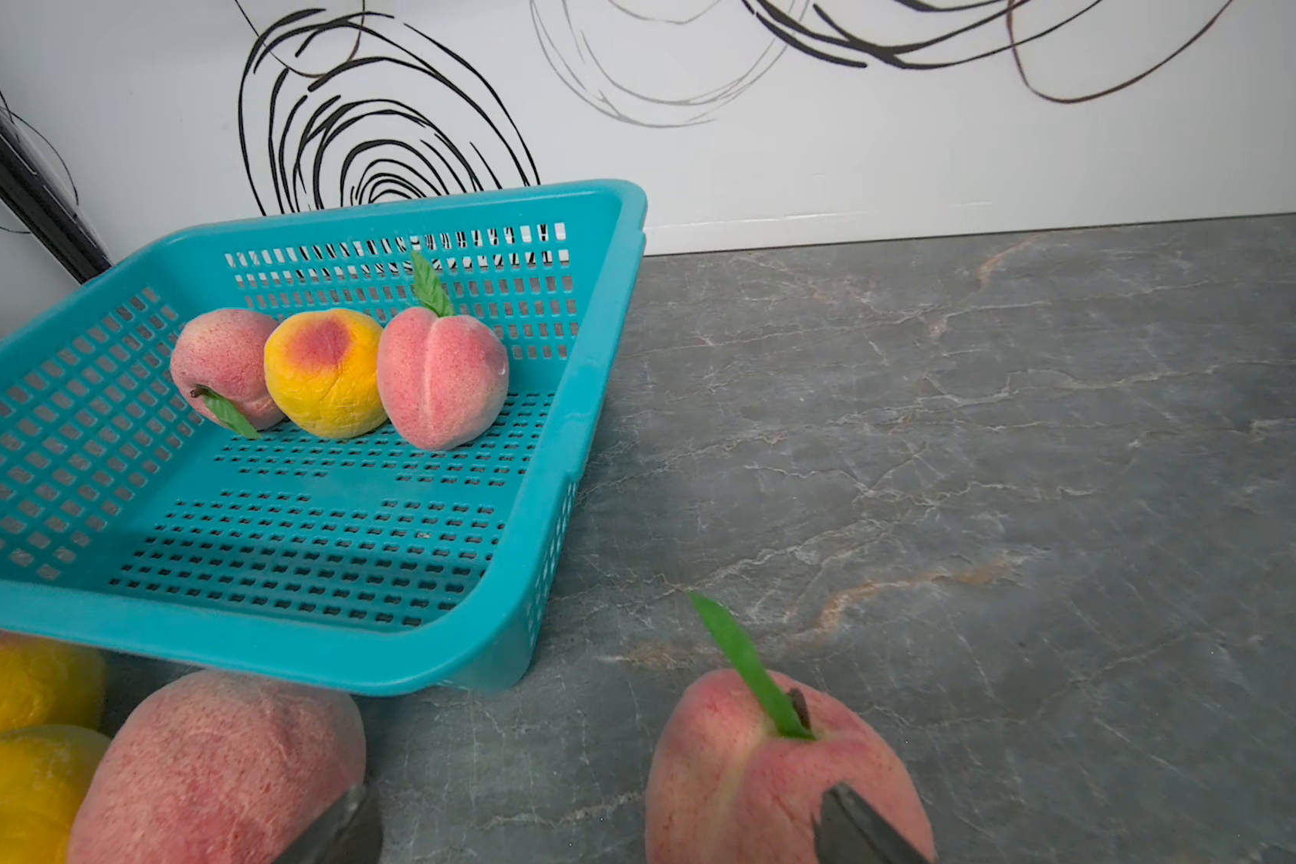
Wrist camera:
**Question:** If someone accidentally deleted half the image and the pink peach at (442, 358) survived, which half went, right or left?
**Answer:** right

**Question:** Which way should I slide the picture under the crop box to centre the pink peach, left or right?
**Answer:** right

